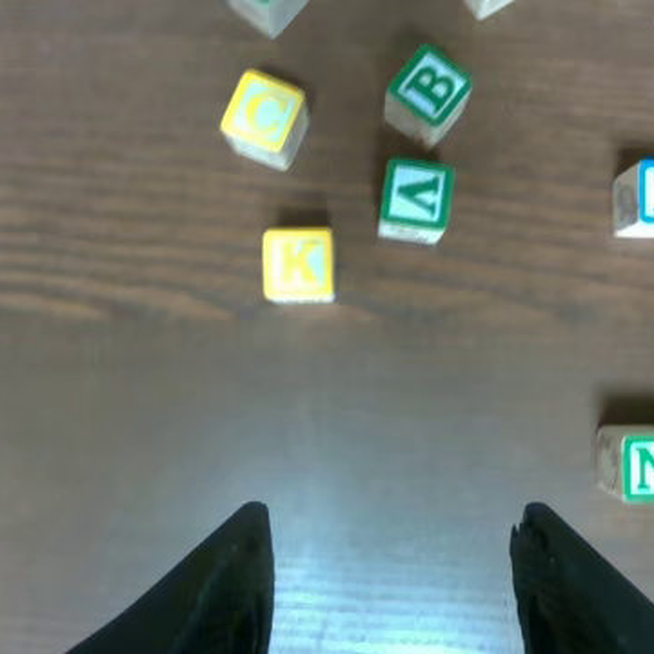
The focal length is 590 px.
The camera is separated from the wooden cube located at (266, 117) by 266 mm.
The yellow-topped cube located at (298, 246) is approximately 31 mm in width.
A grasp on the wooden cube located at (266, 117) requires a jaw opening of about 37 mm.
